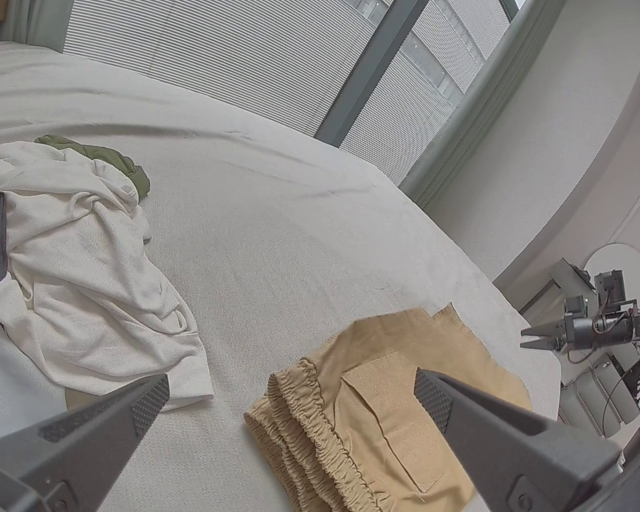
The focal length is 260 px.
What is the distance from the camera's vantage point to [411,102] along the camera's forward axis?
142.3 cm

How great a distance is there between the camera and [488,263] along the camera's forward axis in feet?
5.75

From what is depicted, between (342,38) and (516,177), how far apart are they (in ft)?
4.81

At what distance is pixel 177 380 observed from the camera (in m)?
0.16

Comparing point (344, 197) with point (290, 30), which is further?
point (290, 30)

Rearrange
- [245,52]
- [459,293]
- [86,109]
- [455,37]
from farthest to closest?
1. [455,37]
2. [245,52]
3. [459,293]
4. [86,109]

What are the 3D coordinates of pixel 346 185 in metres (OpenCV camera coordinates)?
(0.086, -0.218, 0.807)

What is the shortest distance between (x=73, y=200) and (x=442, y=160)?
1985mm

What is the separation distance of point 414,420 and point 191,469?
186mm

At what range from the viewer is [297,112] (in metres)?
1.28

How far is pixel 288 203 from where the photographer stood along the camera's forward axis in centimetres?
48.9

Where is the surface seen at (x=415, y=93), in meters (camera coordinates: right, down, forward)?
(0.593, -0.958, 1.388)

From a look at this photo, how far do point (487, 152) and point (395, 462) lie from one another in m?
2.17

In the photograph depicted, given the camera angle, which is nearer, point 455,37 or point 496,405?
point 496,405

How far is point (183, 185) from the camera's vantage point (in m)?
0.34

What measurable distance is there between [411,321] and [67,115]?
63.3 centimetres

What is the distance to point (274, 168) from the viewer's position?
0.58 m

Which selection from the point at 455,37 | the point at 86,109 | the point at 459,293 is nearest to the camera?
the point at 86,109

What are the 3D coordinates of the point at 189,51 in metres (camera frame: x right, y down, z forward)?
(-0.513, -0.844, 0.813)

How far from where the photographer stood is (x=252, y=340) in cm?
23.7

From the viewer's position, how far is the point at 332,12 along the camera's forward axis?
0.97m

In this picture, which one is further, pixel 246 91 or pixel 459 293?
pixel 246 91

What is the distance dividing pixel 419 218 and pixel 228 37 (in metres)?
1.12
